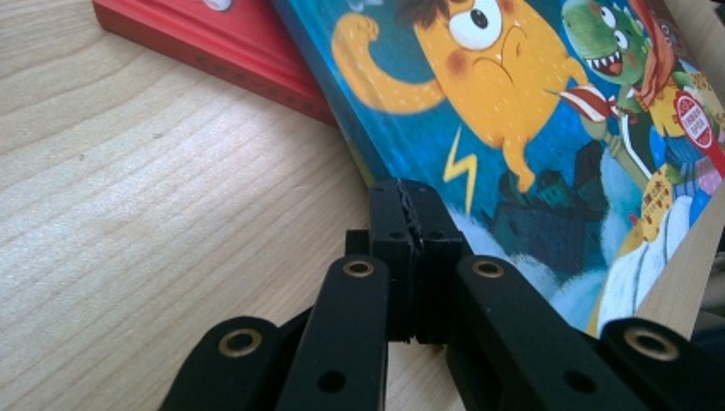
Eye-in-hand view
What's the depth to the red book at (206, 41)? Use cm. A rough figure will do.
Roughly 11 centimeters.
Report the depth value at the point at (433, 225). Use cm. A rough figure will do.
It's about 8 centimeters away.
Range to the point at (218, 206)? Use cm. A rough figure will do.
11 centimeters from the camera.
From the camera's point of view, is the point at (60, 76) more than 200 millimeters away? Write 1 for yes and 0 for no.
0
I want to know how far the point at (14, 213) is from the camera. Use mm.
Maybe 90 millimeters.
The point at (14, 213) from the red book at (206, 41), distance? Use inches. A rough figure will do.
Approximately 3 inches.
